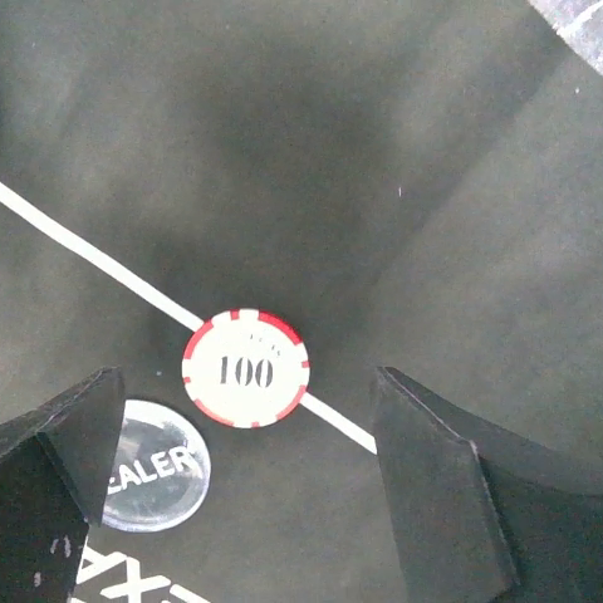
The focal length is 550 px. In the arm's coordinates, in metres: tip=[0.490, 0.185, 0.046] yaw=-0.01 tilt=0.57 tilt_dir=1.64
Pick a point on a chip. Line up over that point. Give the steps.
Chip: pixel (246, 364)
Going straight down, the gripper lands at: (249, 347)
Offset right in the picture ≈ -0.001 m
Offset up in the picture ≈ -0.006 m
Picture right, in the arm's axes = (cos(yaw), sin(yaw)) = (cos(-0.01), sin(-0.01)) = (1.000, -0.010)
Picture up, in the arm's axes = (-sin(yaw), cos(yaw)) = (0.010, 1.000)
Move = offset right × picture right + offset up × picture up = -0.001 × (1.000, -0.010) + (-0.006) × (0.010, 1.000) = (-0.001, -0.006) m
Goal = tip + move = (0.490, 0.185) + (-0.001, -0.006) = (0.489, 0.179) m
Distance to move = √((-0.001)² + (-0.006)²) = 0.006 m
Already lined up (within 0.02 m)? 0.006 < 0.02, so yes
